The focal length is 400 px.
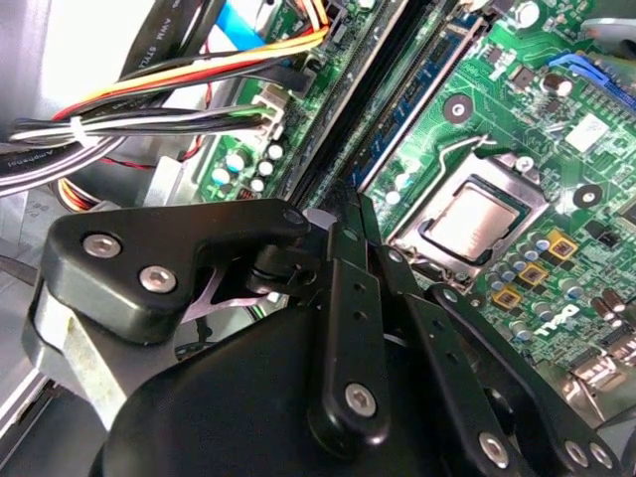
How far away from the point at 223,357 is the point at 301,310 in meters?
0.03

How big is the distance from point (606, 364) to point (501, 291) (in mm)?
89

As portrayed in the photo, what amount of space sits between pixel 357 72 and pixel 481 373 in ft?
0.35

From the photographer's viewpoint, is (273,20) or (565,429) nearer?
(565,429)

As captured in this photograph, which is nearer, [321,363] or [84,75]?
[321,363]

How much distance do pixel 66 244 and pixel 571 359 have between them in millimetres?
264

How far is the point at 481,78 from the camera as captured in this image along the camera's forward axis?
15.3 centimetres

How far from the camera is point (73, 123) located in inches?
4.55

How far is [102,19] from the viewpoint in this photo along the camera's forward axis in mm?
166

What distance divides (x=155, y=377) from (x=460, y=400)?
5.6cm

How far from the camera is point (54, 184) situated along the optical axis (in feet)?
0.50

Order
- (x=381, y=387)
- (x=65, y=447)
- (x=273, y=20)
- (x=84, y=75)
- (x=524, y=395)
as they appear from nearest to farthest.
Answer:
(x=381, y=387) < (x=524, y=395) < (x=273, y=20) < (x=84, y=75) < (x=65, y=447)

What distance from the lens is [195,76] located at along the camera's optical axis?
0.11 m

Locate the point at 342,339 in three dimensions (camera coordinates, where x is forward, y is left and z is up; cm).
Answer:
(7.6, -0.5, -2.0)

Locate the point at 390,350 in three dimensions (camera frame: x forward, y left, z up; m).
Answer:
(0.093, -0.017, -0.027)

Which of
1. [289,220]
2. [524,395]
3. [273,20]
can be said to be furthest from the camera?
[273,20]

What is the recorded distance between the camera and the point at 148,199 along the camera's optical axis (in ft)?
0.65

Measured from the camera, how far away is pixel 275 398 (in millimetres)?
67

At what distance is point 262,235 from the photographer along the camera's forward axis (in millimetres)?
106

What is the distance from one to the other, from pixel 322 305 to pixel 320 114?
3.78 inches

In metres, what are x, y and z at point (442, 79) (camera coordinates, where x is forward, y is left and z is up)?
(0.150, -0.048, 0.059)

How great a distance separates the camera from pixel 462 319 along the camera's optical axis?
0.11 m

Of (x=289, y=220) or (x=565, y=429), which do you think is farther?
(x=289, y=220)
